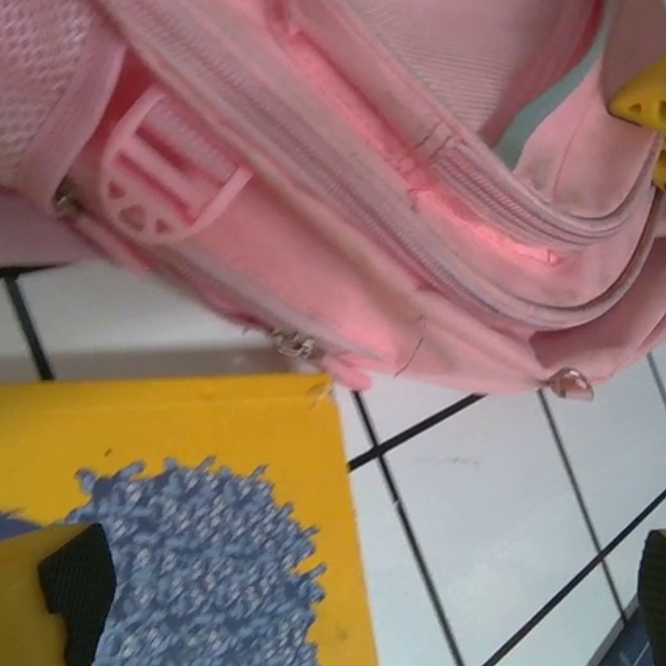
Which direction, right or left, takes the gripper farther from the yellow book at (214, 479)?
A) left
B) right
-> B
In the picture, would the backpack at (366, 150) be moved right or left to get to the yellow book at (214, 479)?
A) right
B) left
-> B
